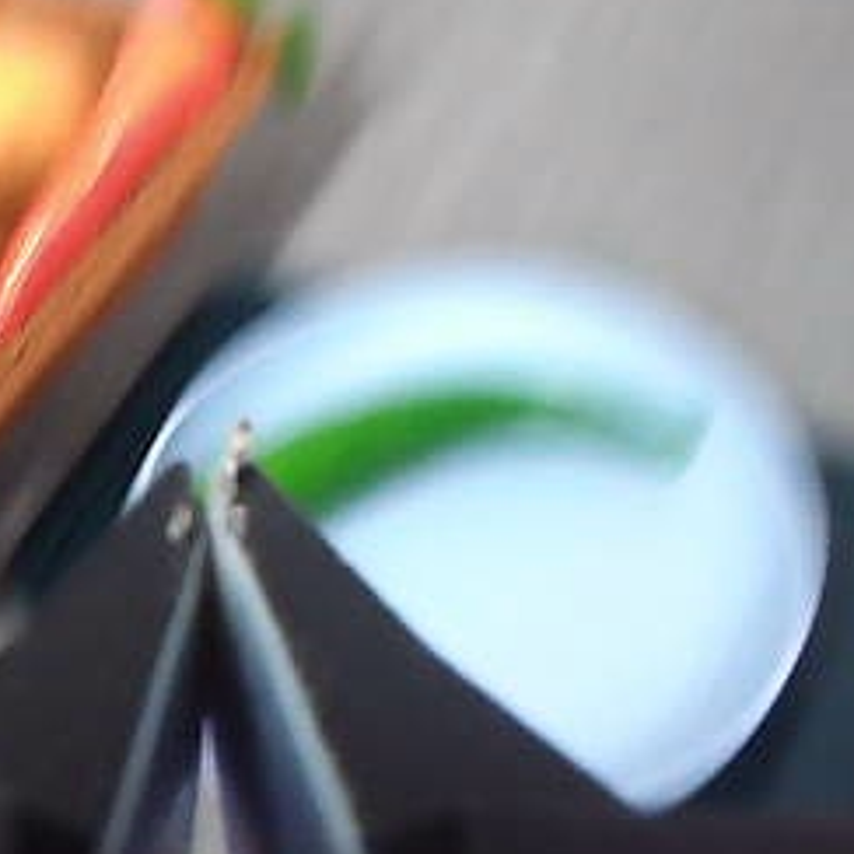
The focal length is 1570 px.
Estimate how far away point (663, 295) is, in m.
0.545
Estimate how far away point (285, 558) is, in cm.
10.9
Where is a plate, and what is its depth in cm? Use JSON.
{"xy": [621, 596], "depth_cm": 45.2}
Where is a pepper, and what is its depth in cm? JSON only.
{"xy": [341, 456], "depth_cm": 47.7}
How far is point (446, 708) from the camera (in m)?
0.089
